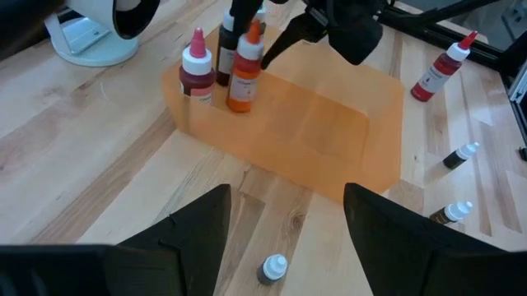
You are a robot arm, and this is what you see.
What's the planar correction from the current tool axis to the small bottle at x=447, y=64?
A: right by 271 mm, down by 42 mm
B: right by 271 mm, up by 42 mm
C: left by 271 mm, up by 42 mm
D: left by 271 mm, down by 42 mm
B: right by 271 mm, up by 42 mm
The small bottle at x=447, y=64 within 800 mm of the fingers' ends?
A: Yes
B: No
A: Yes
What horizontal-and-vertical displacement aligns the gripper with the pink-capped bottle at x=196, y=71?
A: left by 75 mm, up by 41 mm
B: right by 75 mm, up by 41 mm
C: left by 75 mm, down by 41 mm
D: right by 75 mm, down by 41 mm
A: left by 75 mm, up by 41 mm
